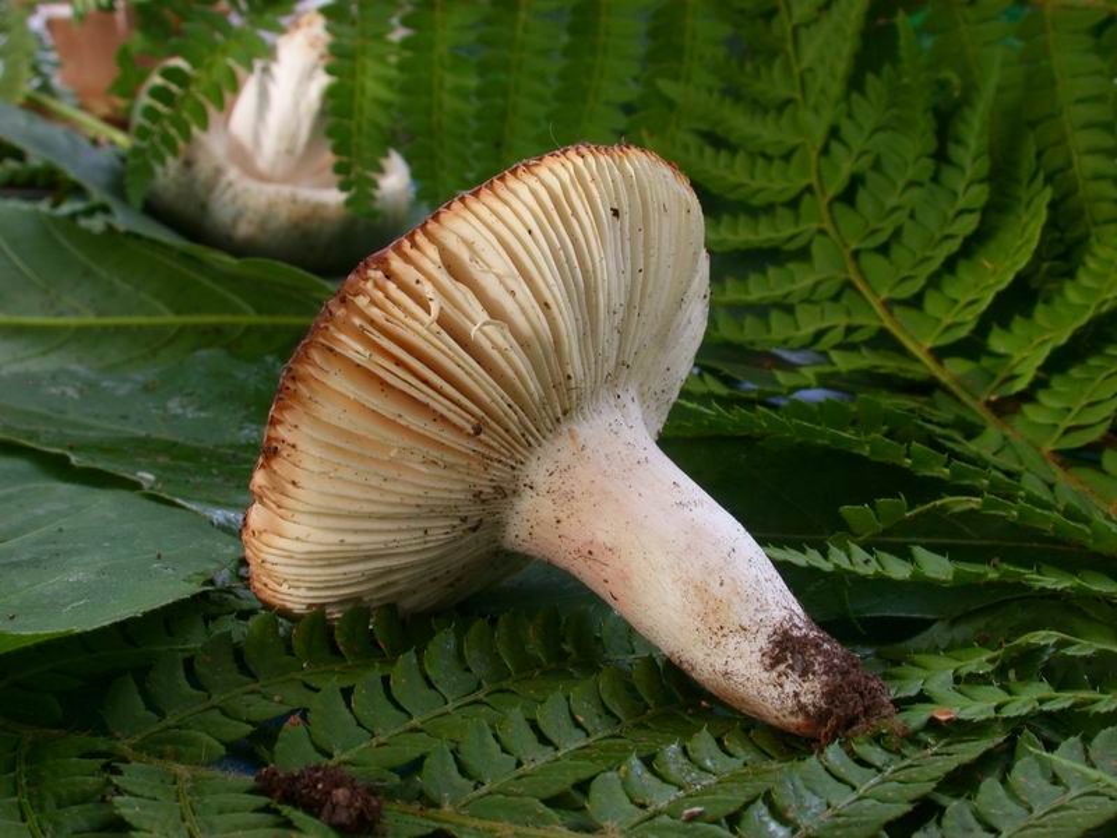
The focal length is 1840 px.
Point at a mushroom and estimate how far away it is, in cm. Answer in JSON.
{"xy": [534, 436], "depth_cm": 26.3}
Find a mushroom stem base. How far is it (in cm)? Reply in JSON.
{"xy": [686, 576], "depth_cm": 25.5}
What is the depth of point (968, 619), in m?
0.275
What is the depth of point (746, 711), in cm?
25.3
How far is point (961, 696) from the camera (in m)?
0.246
